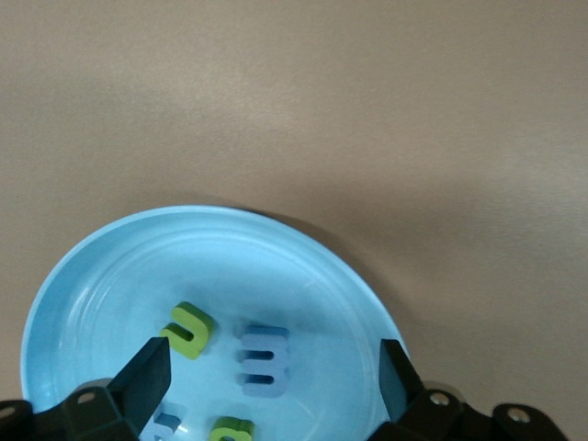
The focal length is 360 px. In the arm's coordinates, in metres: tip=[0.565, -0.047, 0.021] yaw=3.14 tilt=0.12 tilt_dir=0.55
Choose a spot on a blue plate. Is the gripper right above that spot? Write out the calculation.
Blue plate: pixel (245, 268)
Going straight down, the gripper lands at: (279, 341)
Gap right in the picture: about -0.017 m
Gap up in the picture: about 0.037 m
Picture right, in the arm's axes = (cos(yaw), sin(yaw)) = (cos(3.14), sin(3.14)) = (-1.000, 0.002)
Picture up, in the arm's axes = (-sin(yaw), cos(yaw)) = (-0.002, -1.000)
Move = gap right * picture right + gap up * picture up = -0.017 * (-1.000, 0.002) + 0.037 * (-0.002, -1.000) = (0.017, -0.037) m
New position = tip + move = (0.565, -0.047) + (0.017, -0.037) = (0.582, -0.084) m
Length of the move = sqrt(0.017^2 + (-0.037)^2) = 0.041 m
Lined up (within 0.02 m)? 0.041 >= 0.02, so no
